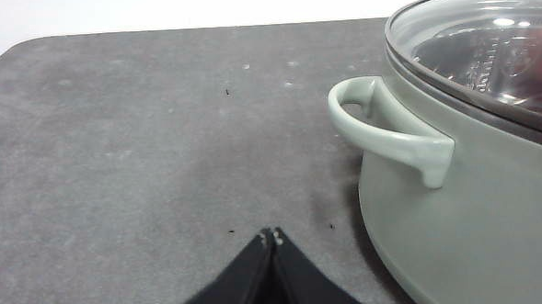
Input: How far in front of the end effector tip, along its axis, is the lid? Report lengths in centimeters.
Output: 18.9 centimetres.
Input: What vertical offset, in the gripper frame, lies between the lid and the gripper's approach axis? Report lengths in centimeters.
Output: Up by 2.9 centimetres.
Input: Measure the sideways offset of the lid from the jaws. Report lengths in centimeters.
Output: Right by 14.7 centimetres.
